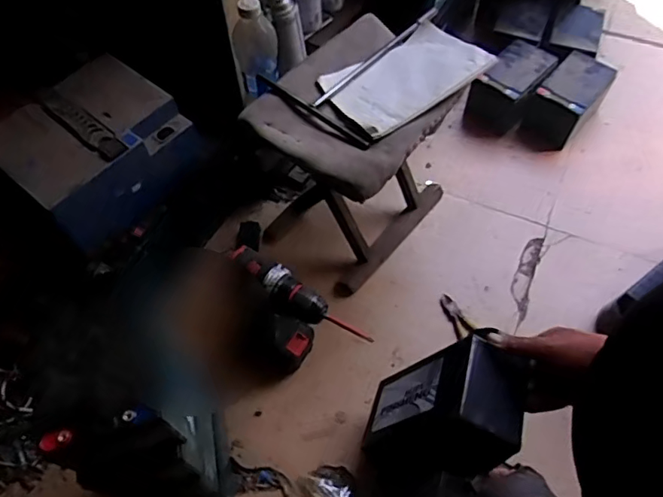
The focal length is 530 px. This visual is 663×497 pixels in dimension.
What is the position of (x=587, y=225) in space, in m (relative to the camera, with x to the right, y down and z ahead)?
(0.469, -0.040, 0.982)

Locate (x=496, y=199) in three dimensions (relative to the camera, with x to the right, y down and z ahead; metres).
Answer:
(0.309, -0.090, 1.005)

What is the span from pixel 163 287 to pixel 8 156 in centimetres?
25.3

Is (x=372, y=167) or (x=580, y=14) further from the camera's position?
(x=580, y=14)

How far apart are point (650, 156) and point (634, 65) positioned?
28.3 centimetres

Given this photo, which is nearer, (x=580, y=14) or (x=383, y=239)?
(x=383, y=239)

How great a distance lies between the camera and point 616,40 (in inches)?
51.48

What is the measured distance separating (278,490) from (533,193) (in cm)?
70.4

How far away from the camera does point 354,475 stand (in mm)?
741

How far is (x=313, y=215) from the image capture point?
1.017m

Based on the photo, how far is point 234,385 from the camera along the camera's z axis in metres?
0.783

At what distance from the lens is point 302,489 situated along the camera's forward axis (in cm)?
73.1

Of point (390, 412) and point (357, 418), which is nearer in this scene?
point (390, 412)

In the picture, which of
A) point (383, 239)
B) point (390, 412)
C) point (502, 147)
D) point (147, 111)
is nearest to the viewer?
point (390, 412)

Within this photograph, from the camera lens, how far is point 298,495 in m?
0.728

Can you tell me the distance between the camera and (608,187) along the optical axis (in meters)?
1.041

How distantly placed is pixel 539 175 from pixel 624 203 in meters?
0.160

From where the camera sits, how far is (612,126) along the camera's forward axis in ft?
3.741

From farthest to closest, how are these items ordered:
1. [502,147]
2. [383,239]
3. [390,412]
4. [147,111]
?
[502,147] → [383,239] → [147,111] → [390,412]

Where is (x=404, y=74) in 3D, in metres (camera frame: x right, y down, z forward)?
(0.104, -0.248, 0.775)

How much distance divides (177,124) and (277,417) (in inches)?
17.82

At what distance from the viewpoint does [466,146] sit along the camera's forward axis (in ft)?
3.523

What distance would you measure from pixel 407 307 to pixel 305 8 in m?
0.546
